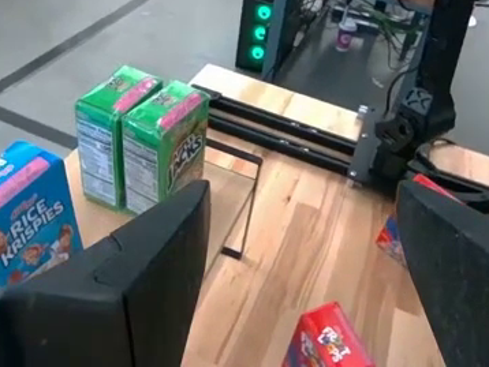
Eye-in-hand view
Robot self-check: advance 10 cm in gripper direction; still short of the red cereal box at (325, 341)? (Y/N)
Y
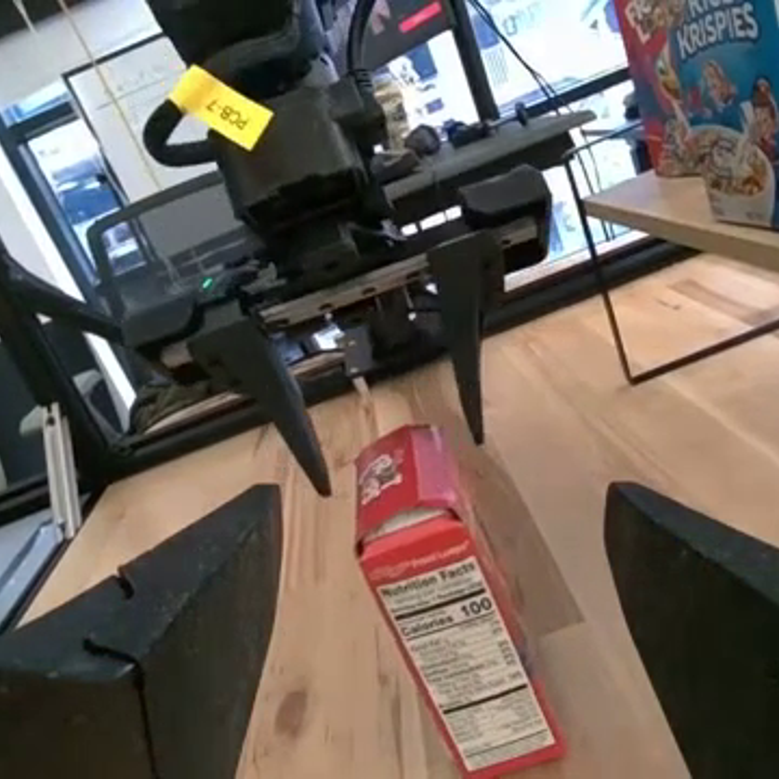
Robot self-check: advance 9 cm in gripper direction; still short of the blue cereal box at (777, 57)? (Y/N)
Y
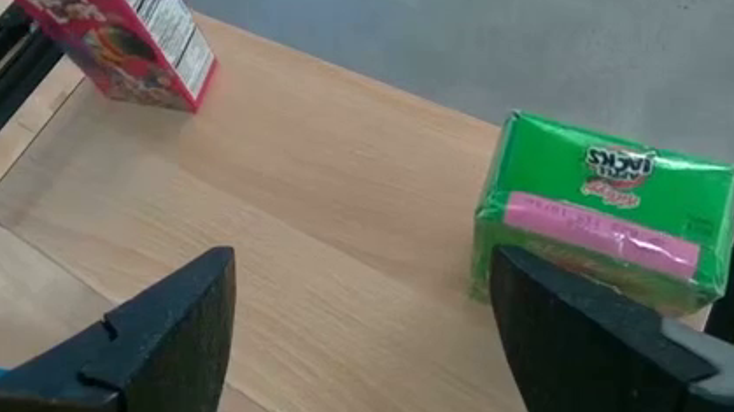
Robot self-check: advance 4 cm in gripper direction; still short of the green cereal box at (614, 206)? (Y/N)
Y
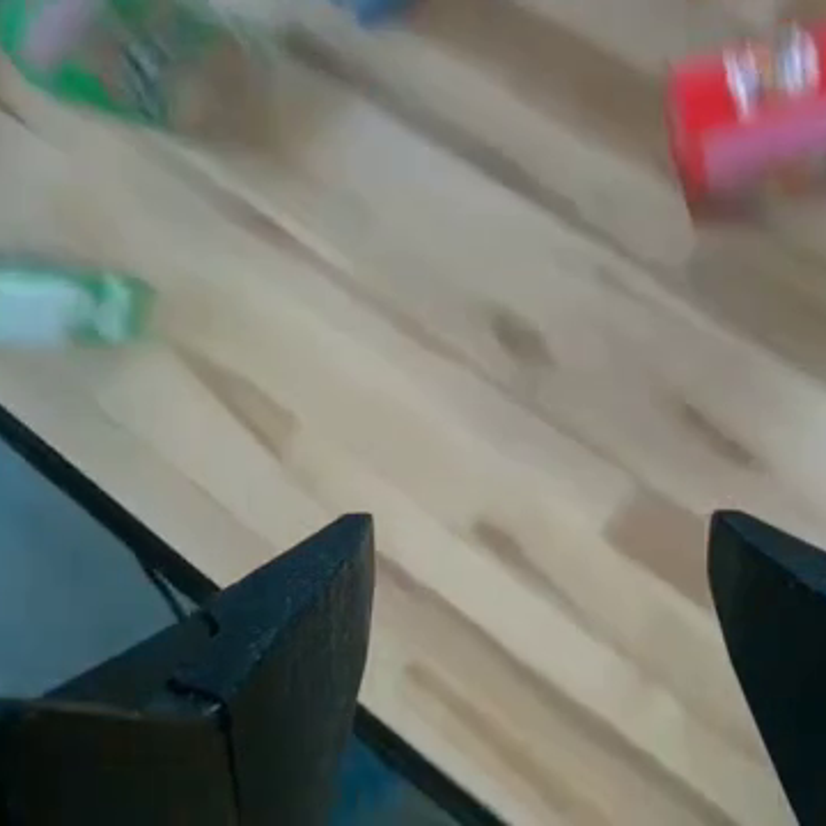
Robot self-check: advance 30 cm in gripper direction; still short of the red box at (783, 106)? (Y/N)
N
